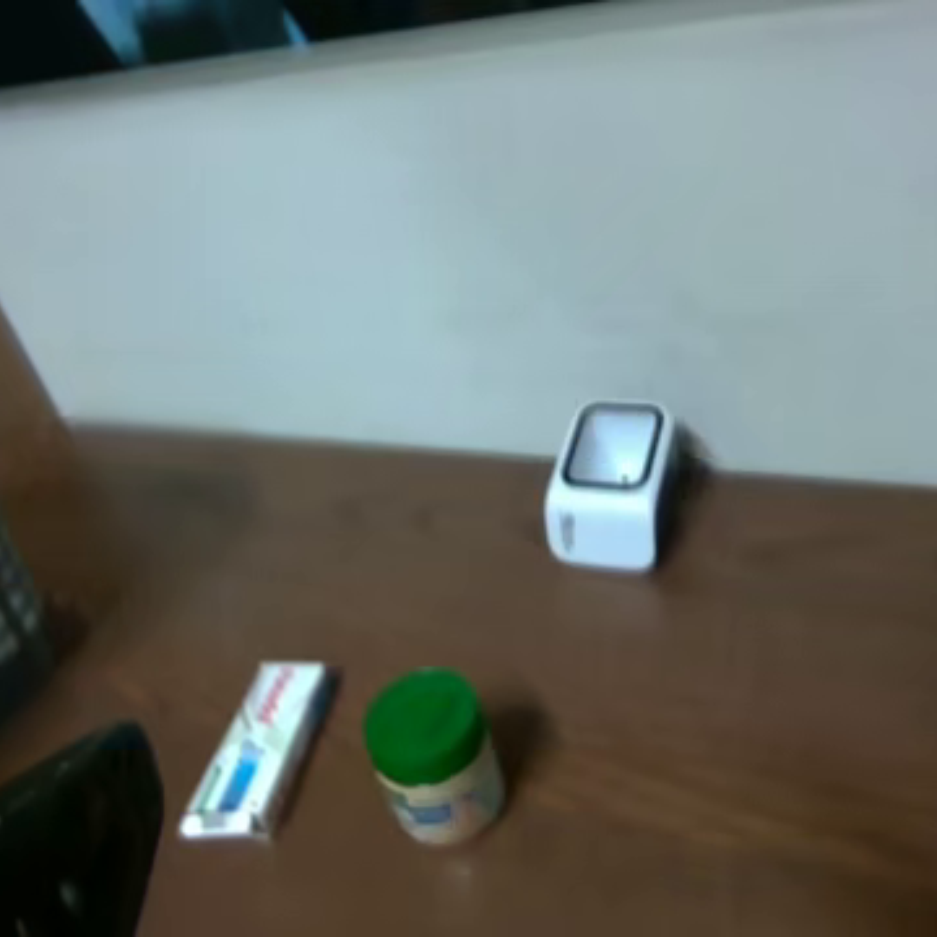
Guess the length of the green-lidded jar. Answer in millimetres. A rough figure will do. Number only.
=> 98
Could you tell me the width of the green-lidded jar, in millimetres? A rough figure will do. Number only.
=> 62
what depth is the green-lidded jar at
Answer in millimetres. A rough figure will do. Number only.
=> 462
